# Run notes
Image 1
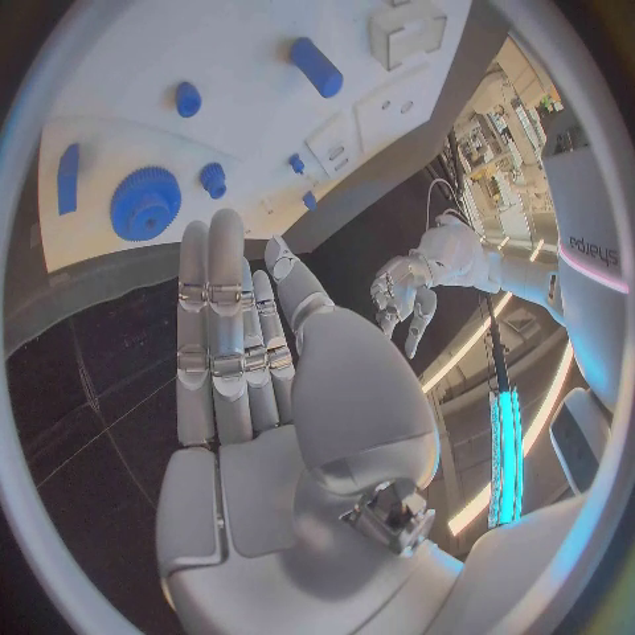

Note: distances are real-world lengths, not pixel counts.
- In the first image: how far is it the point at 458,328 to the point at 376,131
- 155.2 centimetres
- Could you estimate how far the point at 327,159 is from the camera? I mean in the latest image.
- 21.1 centimetres
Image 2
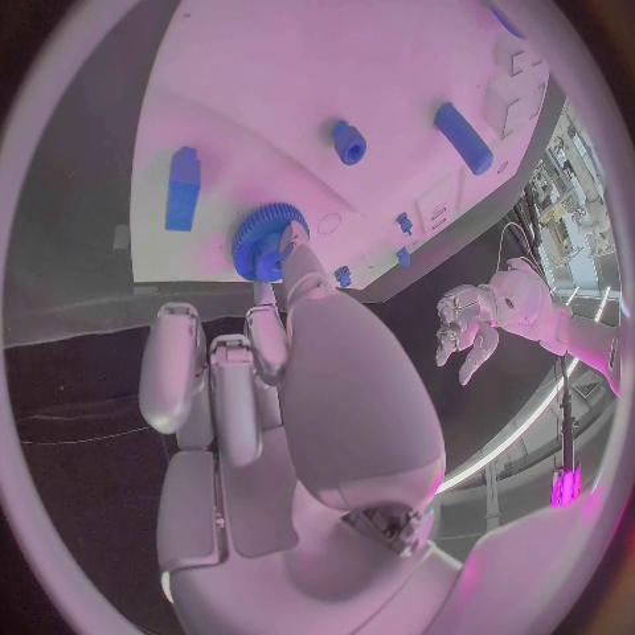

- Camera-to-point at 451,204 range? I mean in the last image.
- 18.5 centimetres
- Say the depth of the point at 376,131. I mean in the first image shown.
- 19.8 centimetres
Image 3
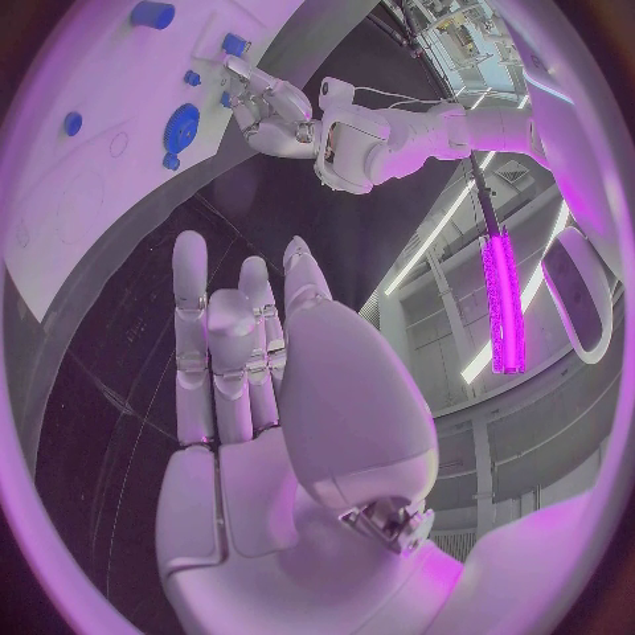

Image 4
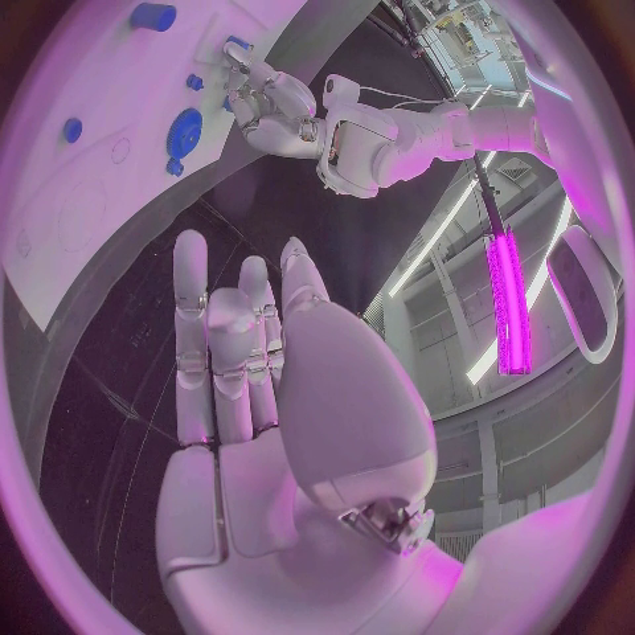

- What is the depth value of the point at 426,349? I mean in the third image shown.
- 248.5 centimetres
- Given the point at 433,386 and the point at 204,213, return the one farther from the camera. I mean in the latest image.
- the point at 433,386
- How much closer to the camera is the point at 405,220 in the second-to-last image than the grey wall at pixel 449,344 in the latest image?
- 109.7 centimetres
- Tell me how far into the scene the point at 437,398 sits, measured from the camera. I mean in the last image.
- 211.4 centimetres
